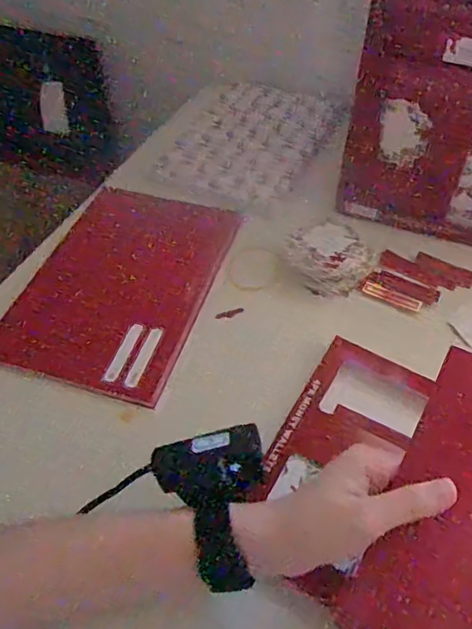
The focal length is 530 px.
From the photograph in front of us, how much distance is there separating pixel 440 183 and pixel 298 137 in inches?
8.69

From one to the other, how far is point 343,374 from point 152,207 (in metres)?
0.236

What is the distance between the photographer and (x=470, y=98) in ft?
1.598

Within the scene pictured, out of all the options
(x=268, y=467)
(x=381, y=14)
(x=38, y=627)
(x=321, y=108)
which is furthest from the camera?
(x=321, y=108)

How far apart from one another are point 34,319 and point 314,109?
0.516m

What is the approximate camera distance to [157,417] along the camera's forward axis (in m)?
0.472

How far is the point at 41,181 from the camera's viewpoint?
0.954 feet

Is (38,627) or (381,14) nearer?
(38,627)

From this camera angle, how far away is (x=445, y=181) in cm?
54.6

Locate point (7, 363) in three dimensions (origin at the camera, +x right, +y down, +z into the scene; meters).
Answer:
(-0.164, 0.034, 0.388)

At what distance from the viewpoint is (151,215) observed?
0.507 meters

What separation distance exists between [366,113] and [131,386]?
34.7cm

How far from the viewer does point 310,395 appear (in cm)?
45.0

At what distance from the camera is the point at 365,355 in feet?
1.494

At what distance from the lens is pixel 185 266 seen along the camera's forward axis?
1.761 ft

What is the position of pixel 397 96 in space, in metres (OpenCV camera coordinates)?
(0.157, -0.213, 0.504)

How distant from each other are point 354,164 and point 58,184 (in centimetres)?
35.1

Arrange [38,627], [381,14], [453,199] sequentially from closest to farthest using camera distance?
[38,627], [381,14], [453,199]

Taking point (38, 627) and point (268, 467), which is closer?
point (38, 627)

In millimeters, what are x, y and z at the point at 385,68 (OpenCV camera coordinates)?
(142, -234, 489)

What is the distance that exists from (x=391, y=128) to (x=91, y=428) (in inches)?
15.75

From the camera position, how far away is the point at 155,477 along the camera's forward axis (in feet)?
1.206

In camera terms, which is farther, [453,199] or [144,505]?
[453,199]
